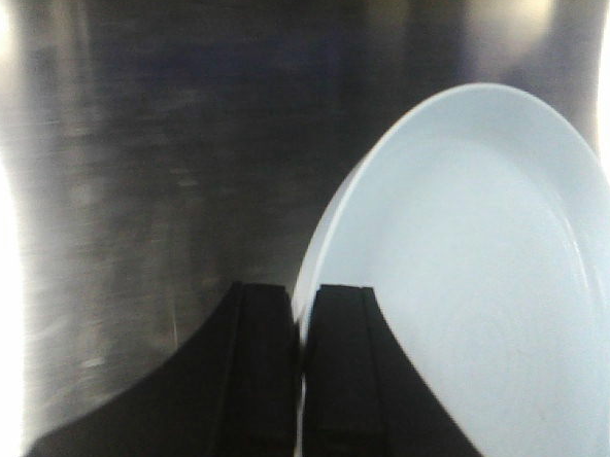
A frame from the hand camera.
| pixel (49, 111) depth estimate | 25.6 cm |
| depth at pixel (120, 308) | 22.7 cm |
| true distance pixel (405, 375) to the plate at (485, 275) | 10.5 cm |
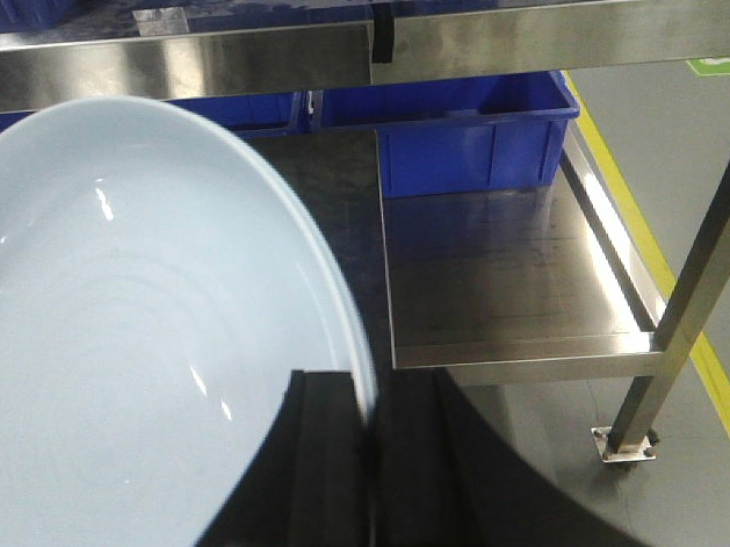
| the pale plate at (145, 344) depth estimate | 16.8 cm |
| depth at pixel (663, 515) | 108.6 cm |
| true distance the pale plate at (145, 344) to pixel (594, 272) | 93.7 cm |
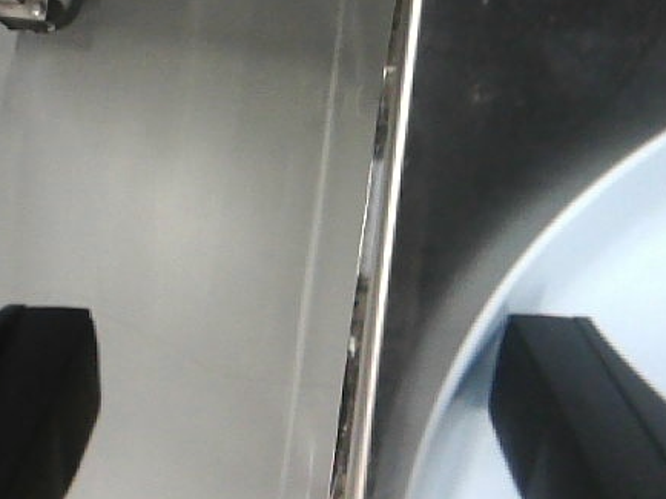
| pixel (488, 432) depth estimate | 14.6 cm |
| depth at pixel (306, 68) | 99.5 cm |
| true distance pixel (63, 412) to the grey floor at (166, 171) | 91.1 cm |
